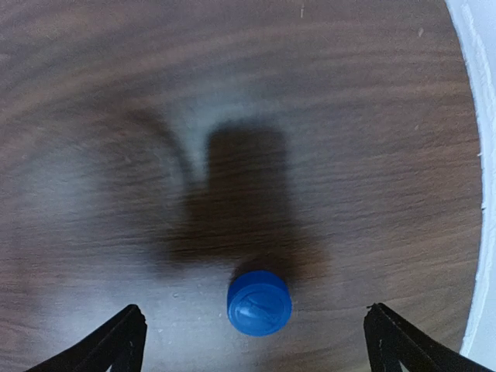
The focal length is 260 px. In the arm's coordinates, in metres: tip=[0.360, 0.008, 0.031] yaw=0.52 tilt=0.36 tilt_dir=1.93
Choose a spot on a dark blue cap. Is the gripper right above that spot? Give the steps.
Dark blue cap: pixel (259, 300)
Where the gripper would land: (254, 315)
Gap right in the image ≈ 0.002 m
Gap up in the image ≈ 0.007 m
Image right, in the arm's axes = (cos(yaw), sin(yaw)) = (cos(0.52), sin(0.52)) = (0.868, 0.497)
Image up, in the arm's axes = (-sin(yaw), cos(yaw)) = (-0.497, 0.868)
Move = gap right × image right + gap up × image up = 0.002 × (0.868, 0.497) + 0.007 × (-0.497, 0.868) = (-0.002, 0.007) m
New position = tip + move = (0.360, 0.008) + (-0.002, 0.007) = (0.358, 0.015) m
Distance to move = √((-0.002)² + 0.007²) = 0.007 m
Lined up (within 0.02 m)? 0.007 < 0.02, so yes
